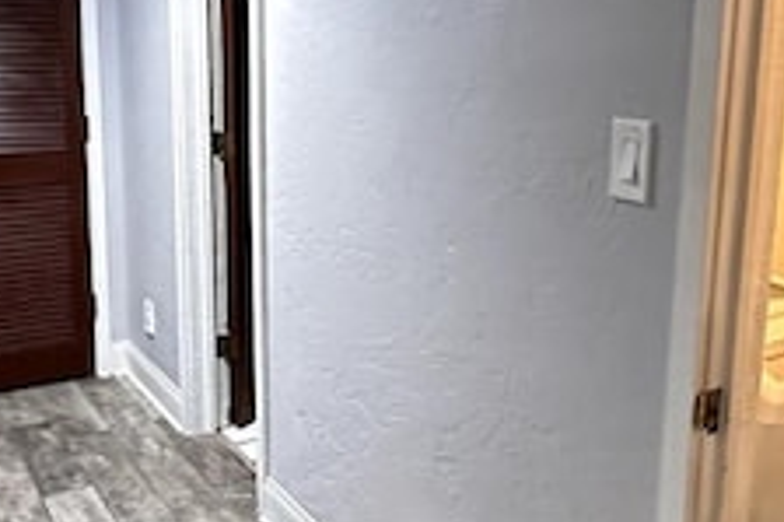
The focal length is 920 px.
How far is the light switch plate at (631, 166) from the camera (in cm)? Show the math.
Opposite edges: (634, 118), (629, 204)
Actual size ≈ 13.4 cm
Size in pixels = √((634 − 629)² + (204 − 118)²) = 86 px
Distance = focal length × actual size / size in pixels = 920 × 13.4 / 86 = 143.3 cm
